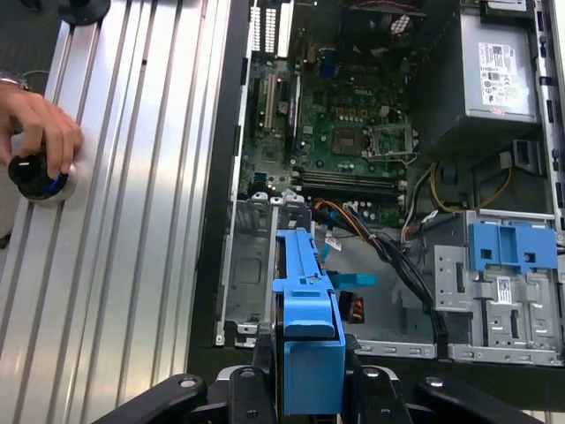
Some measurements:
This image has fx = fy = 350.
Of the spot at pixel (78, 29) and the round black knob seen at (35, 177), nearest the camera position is the round black knob seen at (35, 177).
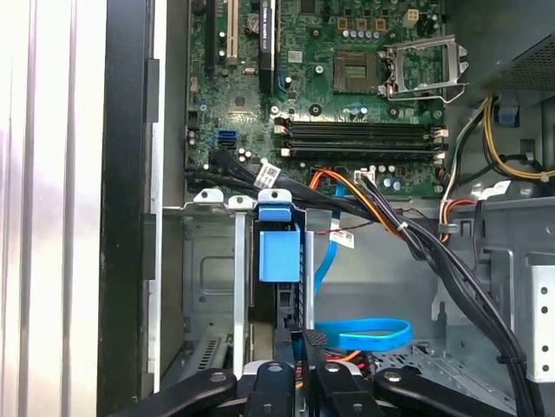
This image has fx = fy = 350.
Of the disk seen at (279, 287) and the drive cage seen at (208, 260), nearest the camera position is the disk.
